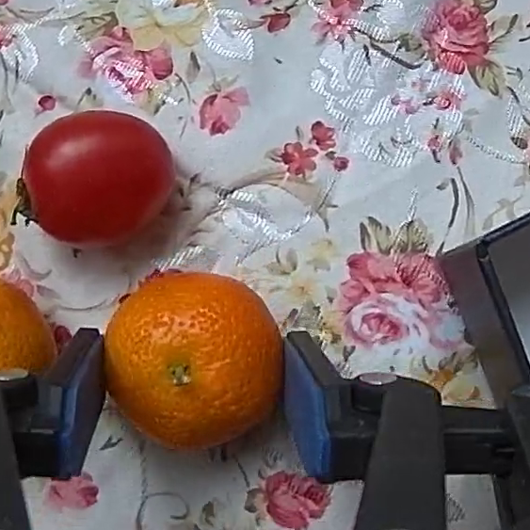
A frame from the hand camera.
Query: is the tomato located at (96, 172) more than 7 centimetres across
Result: no
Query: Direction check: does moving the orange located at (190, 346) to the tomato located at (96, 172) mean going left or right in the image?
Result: left
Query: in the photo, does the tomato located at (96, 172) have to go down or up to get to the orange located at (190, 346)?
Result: down
